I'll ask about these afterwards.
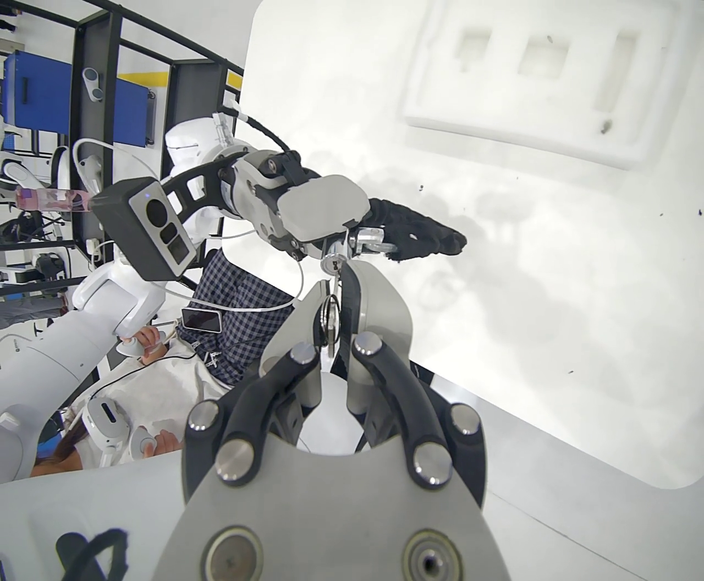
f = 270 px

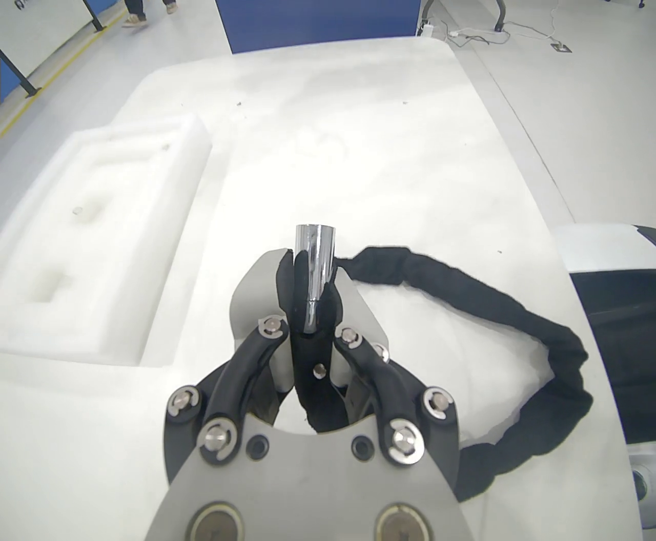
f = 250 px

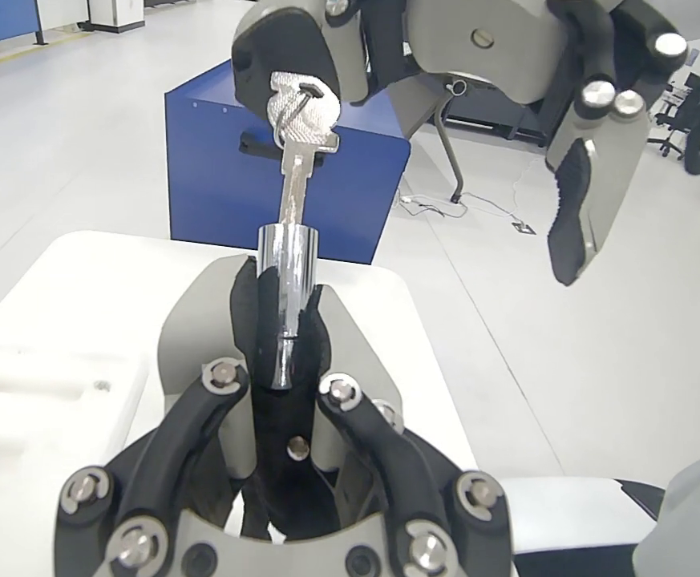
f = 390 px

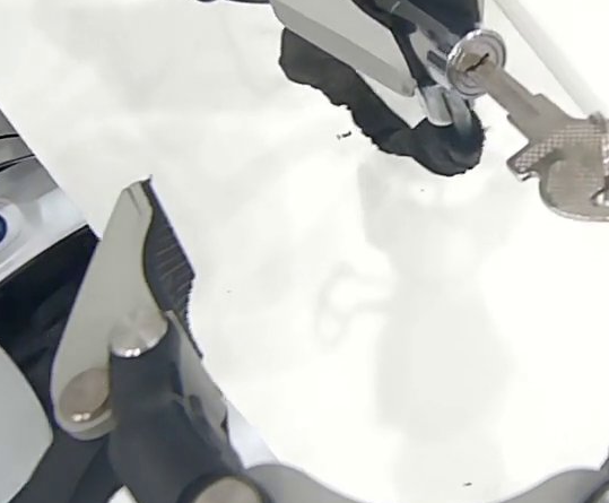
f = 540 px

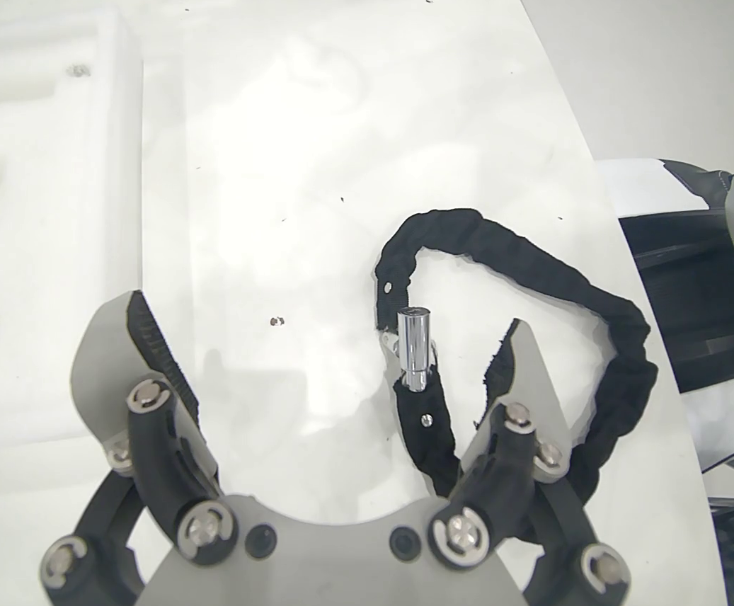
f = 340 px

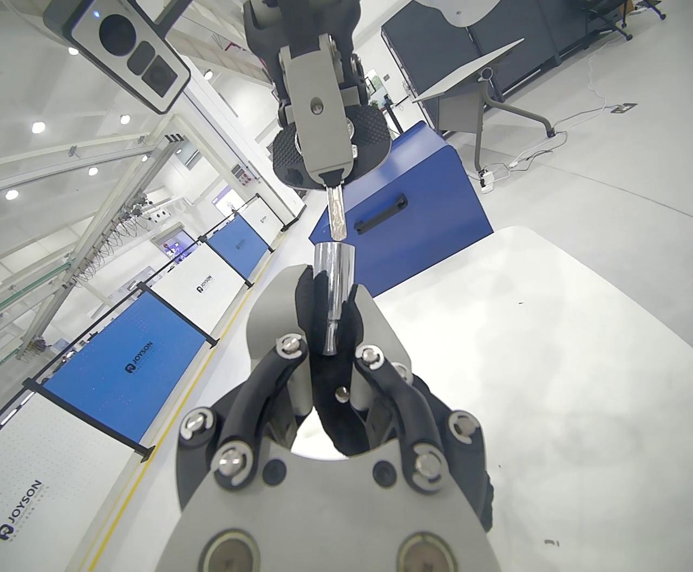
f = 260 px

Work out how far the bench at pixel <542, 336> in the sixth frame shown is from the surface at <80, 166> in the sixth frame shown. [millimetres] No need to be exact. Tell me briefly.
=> Close to 6086 mm.
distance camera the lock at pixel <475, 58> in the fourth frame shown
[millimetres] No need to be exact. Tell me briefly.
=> I'd say 134 mm.
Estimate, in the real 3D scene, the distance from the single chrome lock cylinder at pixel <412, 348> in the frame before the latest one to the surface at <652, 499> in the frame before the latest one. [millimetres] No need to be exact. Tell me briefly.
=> 208 mm or so.
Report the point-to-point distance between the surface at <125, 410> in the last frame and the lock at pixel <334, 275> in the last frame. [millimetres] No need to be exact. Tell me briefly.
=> Just about 3673 mm.
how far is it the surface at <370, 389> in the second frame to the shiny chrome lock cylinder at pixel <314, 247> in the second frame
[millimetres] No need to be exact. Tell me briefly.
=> Best guess: 68 mm.
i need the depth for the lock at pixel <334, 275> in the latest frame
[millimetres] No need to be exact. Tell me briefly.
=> I'd estimate 125 mm.
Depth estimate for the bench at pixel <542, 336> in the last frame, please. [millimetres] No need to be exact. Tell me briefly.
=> The depth is 345 mm.
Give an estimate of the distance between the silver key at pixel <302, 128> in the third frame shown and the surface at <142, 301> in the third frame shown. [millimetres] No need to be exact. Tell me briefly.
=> About 465 mm apart.
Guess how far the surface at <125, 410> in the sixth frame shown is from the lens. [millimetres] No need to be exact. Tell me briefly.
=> 2711 mm.
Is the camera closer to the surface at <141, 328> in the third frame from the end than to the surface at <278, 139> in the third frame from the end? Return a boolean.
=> true
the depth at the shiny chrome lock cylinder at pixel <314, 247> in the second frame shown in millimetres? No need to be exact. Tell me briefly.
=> It's 119 mm away.
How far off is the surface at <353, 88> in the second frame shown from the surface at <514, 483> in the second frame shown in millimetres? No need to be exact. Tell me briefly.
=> Straight line: 482 mm.
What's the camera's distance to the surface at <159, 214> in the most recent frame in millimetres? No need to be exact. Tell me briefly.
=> Estimated at 5555 mm.
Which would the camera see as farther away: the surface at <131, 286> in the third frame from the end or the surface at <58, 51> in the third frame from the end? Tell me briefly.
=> I think the surface at <58, 51> in the third frame from the end.
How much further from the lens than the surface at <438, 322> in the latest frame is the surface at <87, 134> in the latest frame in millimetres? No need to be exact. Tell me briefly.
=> 3550 mm farther.
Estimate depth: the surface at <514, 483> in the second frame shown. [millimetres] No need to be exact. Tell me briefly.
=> 143 mm or so.
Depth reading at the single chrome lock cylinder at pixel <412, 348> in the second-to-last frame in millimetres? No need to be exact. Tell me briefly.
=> About 194 mm from the camera.
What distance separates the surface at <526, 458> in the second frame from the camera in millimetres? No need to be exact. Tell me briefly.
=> Depth: 137 mm.
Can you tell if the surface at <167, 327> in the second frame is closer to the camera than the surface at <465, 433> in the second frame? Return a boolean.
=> false
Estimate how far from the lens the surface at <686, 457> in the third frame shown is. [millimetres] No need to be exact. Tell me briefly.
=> 1413 mm.
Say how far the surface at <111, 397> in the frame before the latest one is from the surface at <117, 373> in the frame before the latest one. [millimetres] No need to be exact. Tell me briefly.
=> That's roughly 6 mm.
